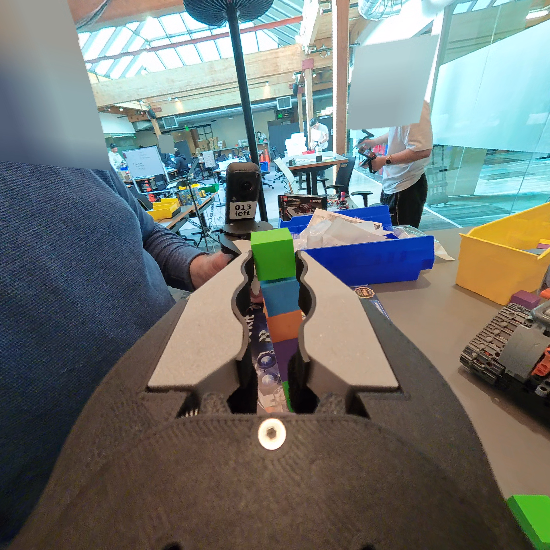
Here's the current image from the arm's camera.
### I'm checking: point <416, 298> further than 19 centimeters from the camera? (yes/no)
yes

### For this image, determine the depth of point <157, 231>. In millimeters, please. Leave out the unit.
466

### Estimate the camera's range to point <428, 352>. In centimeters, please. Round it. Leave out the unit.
33

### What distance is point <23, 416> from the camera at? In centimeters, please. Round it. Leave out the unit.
19

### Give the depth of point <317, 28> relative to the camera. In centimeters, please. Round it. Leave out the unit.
442

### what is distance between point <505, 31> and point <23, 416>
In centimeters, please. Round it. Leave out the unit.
398

